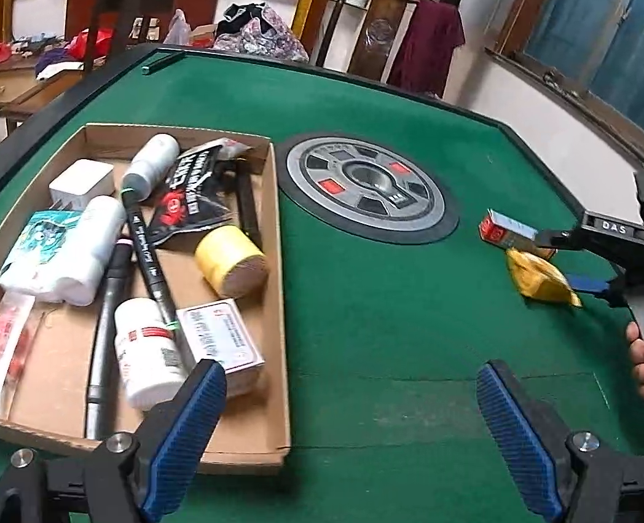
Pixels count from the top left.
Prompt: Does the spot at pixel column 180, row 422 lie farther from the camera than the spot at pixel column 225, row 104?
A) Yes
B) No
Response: B) No

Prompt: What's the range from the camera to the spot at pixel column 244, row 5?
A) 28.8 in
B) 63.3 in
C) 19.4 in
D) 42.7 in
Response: B) 63.3 in

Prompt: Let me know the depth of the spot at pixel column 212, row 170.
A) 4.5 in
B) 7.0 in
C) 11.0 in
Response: C) 11.0 in

